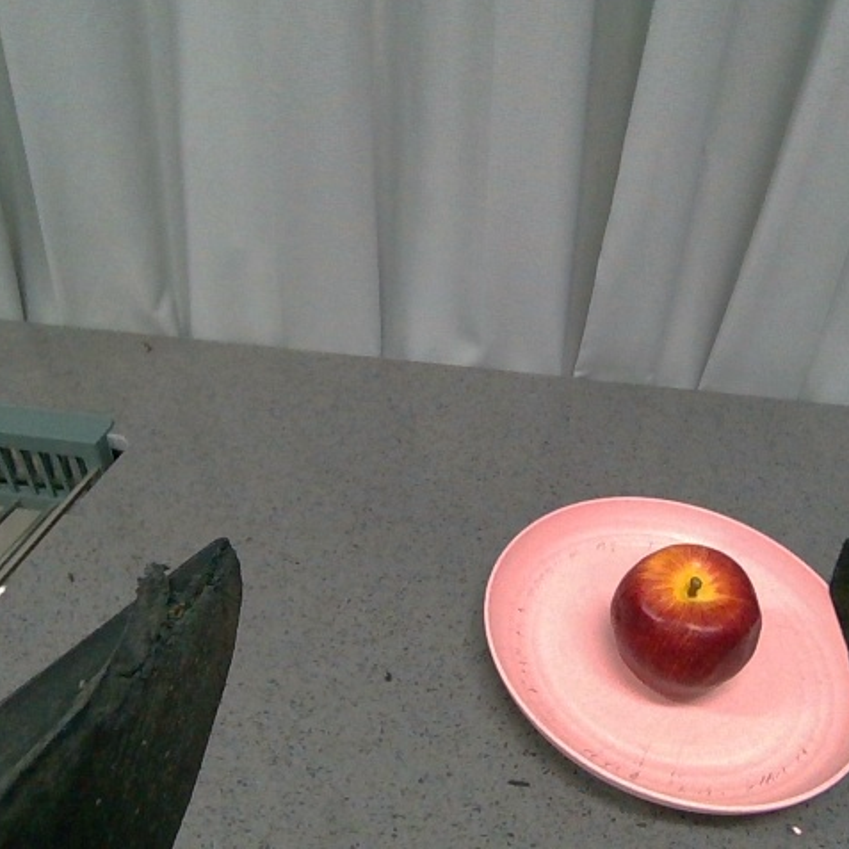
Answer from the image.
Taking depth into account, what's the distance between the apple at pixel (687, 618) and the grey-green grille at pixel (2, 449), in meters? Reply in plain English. Measured point to point, the apple at pixel (687, 618) and the grey-green grille at pixel (2, 449) are 0.584 m apart.
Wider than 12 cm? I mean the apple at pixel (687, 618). No
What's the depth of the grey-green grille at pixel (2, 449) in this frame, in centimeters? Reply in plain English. Seen from the camera, the grey-green grille at pixel (2, 449) lies at a depth of 61.9 cm.
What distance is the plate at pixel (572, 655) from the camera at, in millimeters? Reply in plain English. The plate at pixel (572, 655) has a depth from the camera of 429 mm.
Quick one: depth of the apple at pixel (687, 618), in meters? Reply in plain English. From the viewpoint of this photo, the apple at pixel (687, 618) is 0.374 m away.
